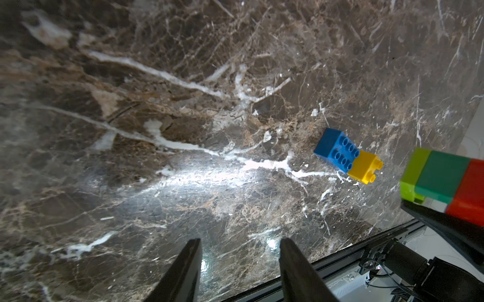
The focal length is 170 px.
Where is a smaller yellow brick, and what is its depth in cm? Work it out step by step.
Location: (365, 167)
Edges: (358, 180), (373, 154)
Span in pixels = √((373 - 358)² + (180 - 154)²) = 30 px
Actual span ≈ 3.4 cm
Distance = focal length · actual span / span in pixels = 170 · 3.4 / 30 = 19.3 cm
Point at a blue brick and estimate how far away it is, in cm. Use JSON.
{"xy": [335, 147], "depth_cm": 18.8}
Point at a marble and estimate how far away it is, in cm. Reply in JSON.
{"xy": [183, 104], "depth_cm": 12.1}
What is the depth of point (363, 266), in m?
0.36
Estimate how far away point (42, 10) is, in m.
0.08
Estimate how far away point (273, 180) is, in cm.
18.4
